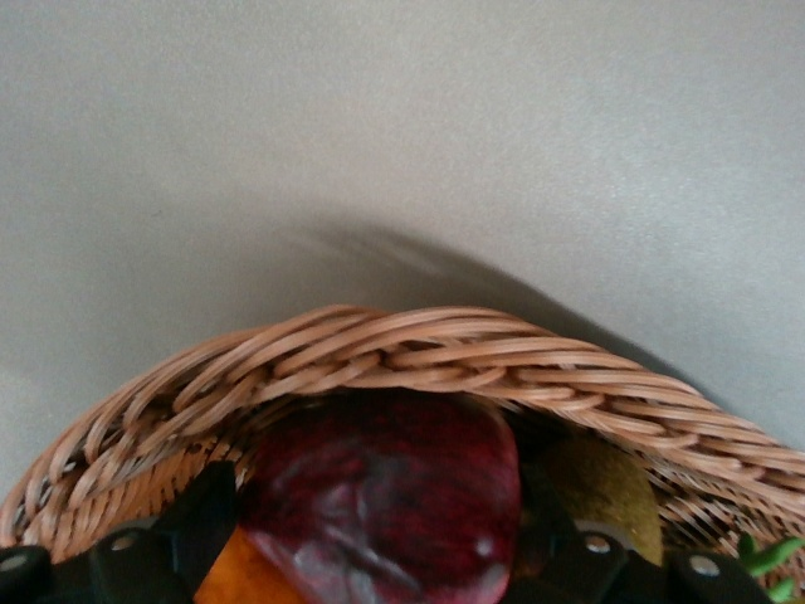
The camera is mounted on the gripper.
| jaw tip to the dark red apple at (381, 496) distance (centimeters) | 4.8 |
